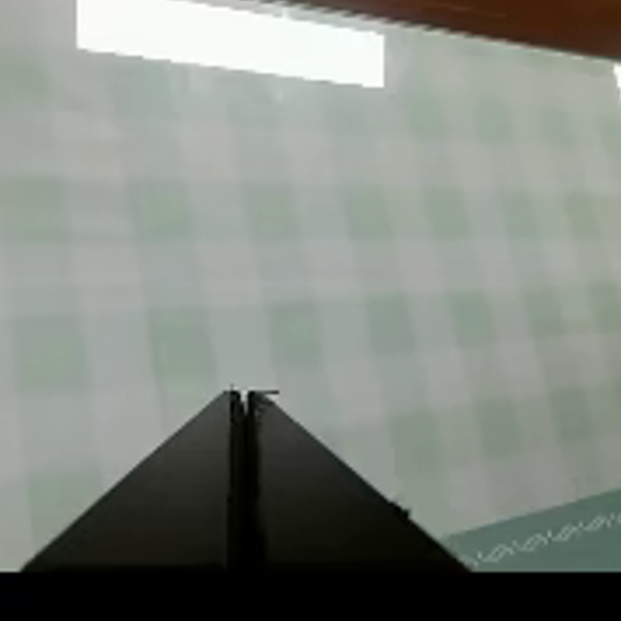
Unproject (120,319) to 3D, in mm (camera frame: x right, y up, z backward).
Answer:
(-105, -5, -460)

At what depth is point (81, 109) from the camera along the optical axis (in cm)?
48.4

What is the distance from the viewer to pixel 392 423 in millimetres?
547

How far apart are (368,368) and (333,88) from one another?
206 mm

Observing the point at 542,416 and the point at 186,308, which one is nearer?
the point at 186,308

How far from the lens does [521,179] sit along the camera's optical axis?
2.274 ft

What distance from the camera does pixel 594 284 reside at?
707 mm

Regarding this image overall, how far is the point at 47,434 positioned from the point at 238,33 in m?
0.31

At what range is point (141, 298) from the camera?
0.47 metres

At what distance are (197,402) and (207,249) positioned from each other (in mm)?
96

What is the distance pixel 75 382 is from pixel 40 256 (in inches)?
2.79

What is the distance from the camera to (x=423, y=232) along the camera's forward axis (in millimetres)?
613

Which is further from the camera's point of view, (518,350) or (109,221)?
(518,350)

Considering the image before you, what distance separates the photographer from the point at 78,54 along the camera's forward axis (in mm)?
492

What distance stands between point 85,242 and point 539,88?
457 mm

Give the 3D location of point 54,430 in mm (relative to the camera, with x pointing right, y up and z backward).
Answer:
(-131, -62, -423)

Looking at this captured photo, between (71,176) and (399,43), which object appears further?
(399,43)

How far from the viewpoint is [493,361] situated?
61.5 centimetres

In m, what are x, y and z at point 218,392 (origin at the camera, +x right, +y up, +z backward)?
(-0.053, -0.047, -0.481)

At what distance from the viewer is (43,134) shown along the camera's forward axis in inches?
18.32

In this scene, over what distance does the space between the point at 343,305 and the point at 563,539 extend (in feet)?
0.76
